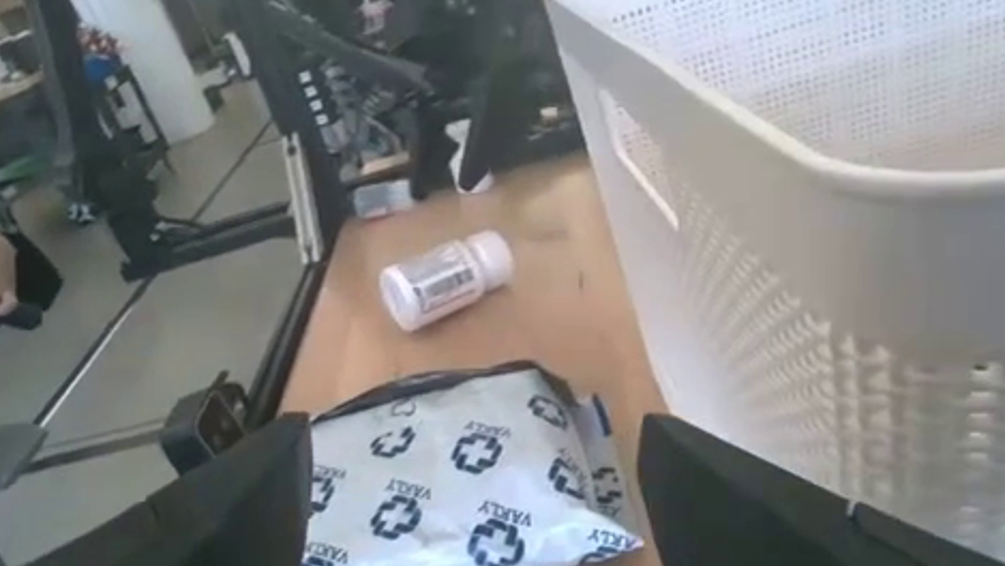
Zoomed in at the bottom of this image and scrolling up, which of the white pack or the small white cylindrical plastic bottle seen at (451,275) comes into view first? Answer: the white pack
Scanning the photo from top to bottom, which of the white pack or the small white cylindrical plastic bottle seen at (451,275) would you reach first? Answer: the small white cylindrical plastic bottle
Would the white pack need a longer hook than the small white cylindrical plastic bottle seen at (451,275) to pull it in to the camera? Answer: no
